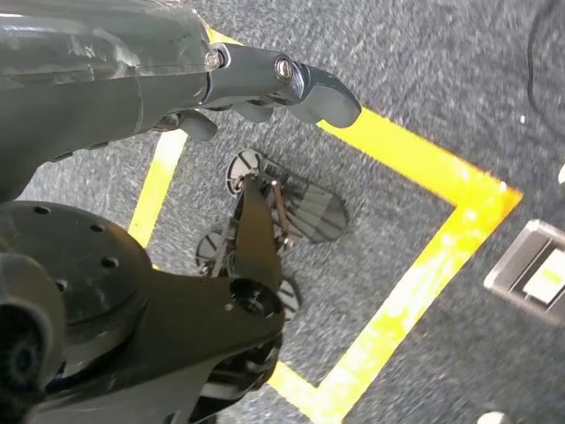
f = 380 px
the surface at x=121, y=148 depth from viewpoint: 797 mm
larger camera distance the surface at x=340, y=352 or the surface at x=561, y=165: the surface at x=340, y=352
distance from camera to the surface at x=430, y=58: 534 mm
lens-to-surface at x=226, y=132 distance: 684 mm
